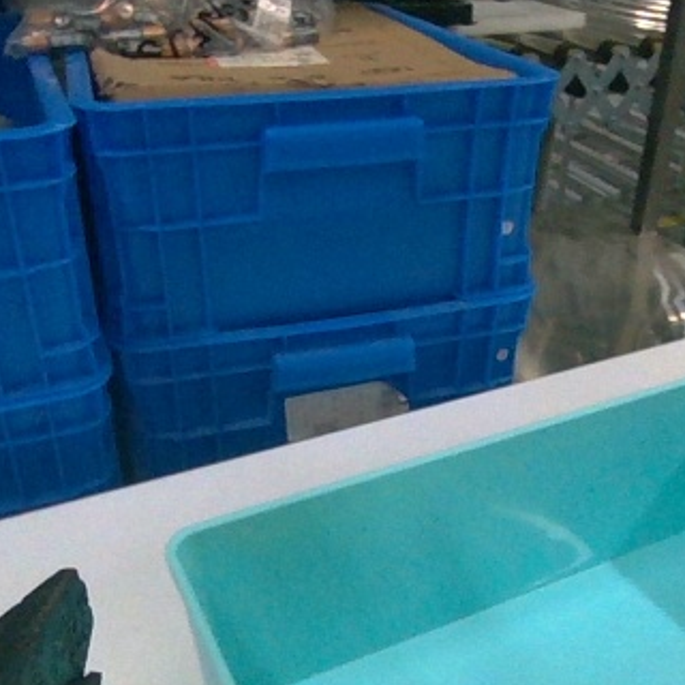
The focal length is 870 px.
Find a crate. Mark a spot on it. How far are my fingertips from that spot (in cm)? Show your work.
Where the fingertips would meet: at (447, 581), depth ≈ 10.0 cm
Crate: at (281, 208), depth ≈ 56.3 cm
Ahead = object depth − fingertip depth = 56.3 − 10.0 = 46.3 cm
Right of the fingertips ≈ -6.8 cm
Down from the fingertips ≈ -13.9 cm
Straight-line distance = √(ahead² + right² + down²) = √(46.3² + (-6.8)² + (-13.9)²) = 48.8 cm
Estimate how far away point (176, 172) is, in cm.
53.1
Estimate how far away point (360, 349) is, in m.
0.62
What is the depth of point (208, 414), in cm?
62.0
